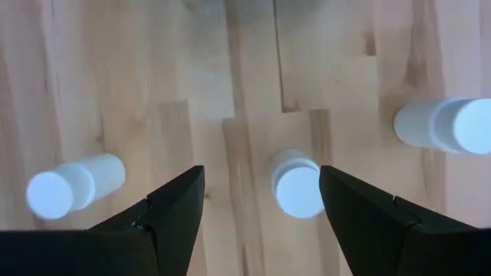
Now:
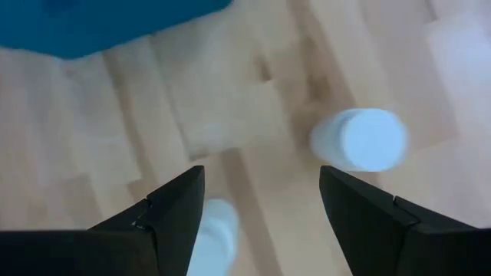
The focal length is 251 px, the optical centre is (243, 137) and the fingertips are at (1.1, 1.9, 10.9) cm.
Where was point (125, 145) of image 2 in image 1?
[227, 84]
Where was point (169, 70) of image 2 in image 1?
[283, 25]
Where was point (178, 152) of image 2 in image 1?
[274, 101]
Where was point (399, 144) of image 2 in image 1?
out of view
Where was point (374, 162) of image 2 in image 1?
[480, 147]
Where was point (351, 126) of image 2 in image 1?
[460, 116]
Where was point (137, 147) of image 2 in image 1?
[238, 88]
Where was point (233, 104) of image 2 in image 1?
[333, 70]
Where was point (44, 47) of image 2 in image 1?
out of view
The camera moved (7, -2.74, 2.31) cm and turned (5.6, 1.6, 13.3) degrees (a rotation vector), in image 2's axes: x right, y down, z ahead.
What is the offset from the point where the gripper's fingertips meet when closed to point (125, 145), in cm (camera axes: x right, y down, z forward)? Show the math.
Match in image 1: (227, 84)
Lens distortion: small
With the camera's turn undone = (227, 84) rotated by (-5.6, -1.6, -13.3) degrees = (211, 115)
Disparity in x = 211 - 125 = 86 px
Pixels from centre = 211 - 243 = -32 px
Depth = (focal length × move right - pixels from centre × move ahead) / disparity = (251 × 7 - (-32) × 2.31) / 86 = (1757 - (-73.92)) / 86 = 1830.92 / 86 = 21.3 cm
Right of the camera = (x - centre x) × depth / focal length = (125 - 243) × 21.3 / 251 = -10.0 cm
Down from the camera = (y - centre y) × depth / focal length = (145 - 137) × 21.3 / 251 = 0.7 cm
From the fingertips = (right, down, depth) - fingertips = (-10.0, 0.7, 21.3) - (1.1, 1.9, 10.9) = (-11.1, -1.2, 10.4) cm
Between the fingers? no
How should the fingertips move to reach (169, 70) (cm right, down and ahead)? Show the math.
Match in image 1: (283, 25)
Lens distortion: small
With the camera's turn undone = (283, 25) rotated by (-5.6, -1.6, -13.3) degrees = (252, 48)
Disparity in x = 252 - 169 = 83 px
Pixels from centre = 252 - 243 = 9 px
Depth = (focal length × move right - pixels from centre × move ahead) / disparity = (251 × 7 - 9 × 2.31) / 83 = (1757 - 20.79) / 83 = 1736.21 / 83 = 20.9 cm
Right of the camera = (x - centre x) × depth / focal length = (169 - 243) × 20.9 / 251 = -6.2 cm
Down from the camera = (y - centre y) × depth / focal length = (70 - 137) × 20.9 / 251 = -5.6 cm
From the fingertips = (right, down, depth) - fingertips = (-6.2, -5.6, 20.9) - (1.1, 1.9, 10.9) = (-7.3, -7.5, 10.0) cm
Between the fingers? no
